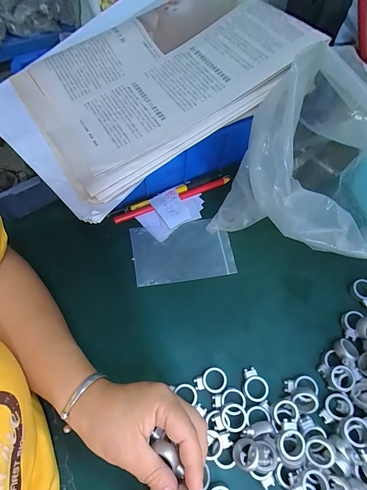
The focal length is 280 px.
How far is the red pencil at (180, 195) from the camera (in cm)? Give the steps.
Edge pixels: (113, 218), (229, 175)
Real span across the line of sight ≈ 16.6 cm
Apparent span = √((229 - 113)² + (218 - 175)²) = 124 px
Depth = focal length · real span / apparent span = 280 · 16.6 / 124 = 37.5 cm
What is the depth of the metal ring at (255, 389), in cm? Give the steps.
Edge pixels: (253, 367), (253, 402)
Real span across the line of sight ≈ 3.7 cm
Apparent span = 402 - 367 = 35 px
Depth = focal length · real span / apparent span = 280 · 3.7 / 35 = 29.6 cm
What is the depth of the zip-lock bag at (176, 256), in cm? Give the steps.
Edge pixels: (132, 259), (231, 247)
Real span across the line of sight ≈ 12.6 cm
Apparent span = √((231 - 132)² + (259 - 247)²) = 100 px
Depth = focal length · real span / apparent span = 280 · 12.6 / 100 = 35.3 cm
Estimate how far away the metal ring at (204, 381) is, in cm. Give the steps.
Edge pixels: (193, 380), (227, 380)
Real span across the line of sight ≈ 3.6 cm
Apparent span = 227 - 193 = 34 px
Depth = focal length · real span / apparent span = 280 · 3.6 / 34 = 29.6 cm
